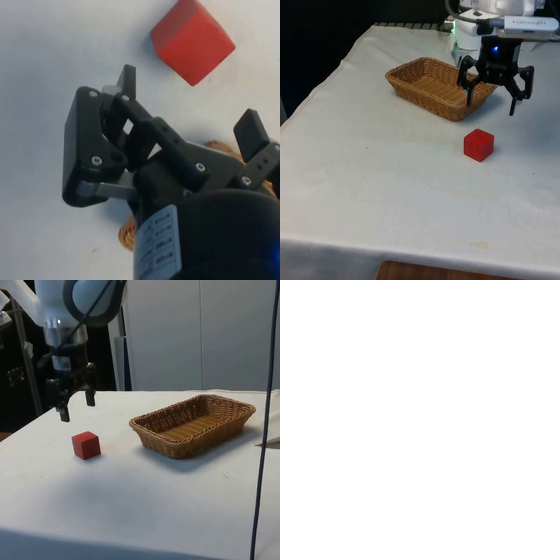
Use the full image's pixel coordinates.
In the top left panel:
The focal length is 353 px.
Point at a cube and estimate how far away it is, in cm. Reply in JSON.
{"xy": [191, 40], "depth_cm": 29.2}
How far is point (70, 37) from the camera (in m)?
0.334
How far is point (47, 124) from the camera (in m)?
0.390
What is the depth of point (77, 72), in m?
0.356
